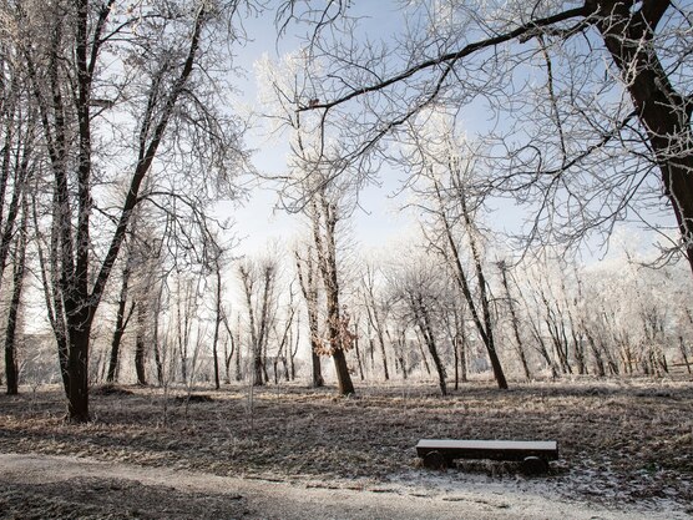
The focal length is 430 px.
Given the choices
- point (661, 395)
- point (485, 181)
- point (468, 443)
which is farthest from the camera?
point (661, 395)

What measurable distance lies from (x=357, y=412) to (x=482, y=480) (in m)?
5.59

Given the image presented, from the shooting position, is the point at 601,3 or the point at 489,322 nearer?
the point at 601,3

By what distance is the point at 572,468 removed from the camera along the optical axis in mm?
5264

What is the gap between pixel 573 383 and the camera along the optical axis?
18577 mm

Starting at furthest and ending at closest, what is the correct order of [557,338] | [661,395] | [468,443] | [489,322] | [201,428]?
[557,338]
[489,322]
[661,395]
[201,428]
[468,443]

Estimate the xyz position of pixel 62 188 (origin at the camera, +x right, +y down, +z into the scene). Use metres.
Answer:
(-4.76, -1.19, 7.32)

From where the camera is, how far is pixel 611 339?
3605 cm

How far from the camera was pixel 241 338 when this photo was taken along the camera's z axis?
44404mm

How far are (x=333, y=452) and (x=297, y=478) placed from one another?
125 centimetres

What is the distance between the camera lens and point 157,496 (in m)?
4.22

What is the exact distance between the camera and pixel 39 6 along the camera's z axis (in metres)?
4.33

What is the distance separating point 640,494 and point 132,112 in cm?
866

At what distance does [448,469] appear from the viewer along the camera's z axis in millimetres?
5610

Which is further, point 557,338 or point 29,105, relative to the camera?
point 557,338

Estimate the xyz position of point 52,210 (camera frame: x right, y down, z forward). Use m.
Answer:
(-4.92, -0.84, 7.31)

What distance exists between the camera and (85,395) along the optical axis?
9137mm

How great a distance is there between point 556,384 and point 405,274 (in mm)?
8366

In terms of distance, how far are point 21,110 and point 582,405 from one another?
12033 millimetres

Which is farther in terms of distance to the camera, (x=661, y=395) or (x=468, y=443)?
(x=661, y=395)

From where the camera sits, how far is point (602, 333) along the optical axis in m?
36.3

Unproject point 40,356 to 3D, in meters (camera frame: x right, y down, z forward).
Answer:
(-16.41, 5.16, 23.41)

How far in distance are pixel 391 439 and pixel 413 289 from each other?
7.69 meters
